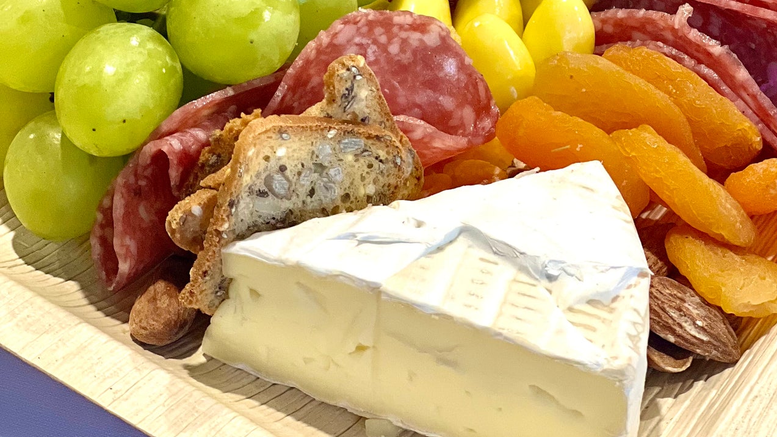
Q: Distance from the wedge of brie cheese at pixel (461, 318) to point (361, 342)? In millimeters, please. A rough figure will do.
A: approx. 23 mm
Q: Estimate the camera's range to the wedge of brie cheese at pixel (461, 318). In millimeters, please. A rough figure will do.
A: approx. 327 mm
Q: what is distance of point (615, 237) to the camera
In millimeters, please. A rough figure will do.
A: approx. 340 mm
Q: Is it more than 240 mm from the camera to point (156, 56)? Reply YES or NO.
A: YES
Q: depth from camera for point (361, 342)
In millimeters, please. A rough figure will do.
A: approx. 339 mm
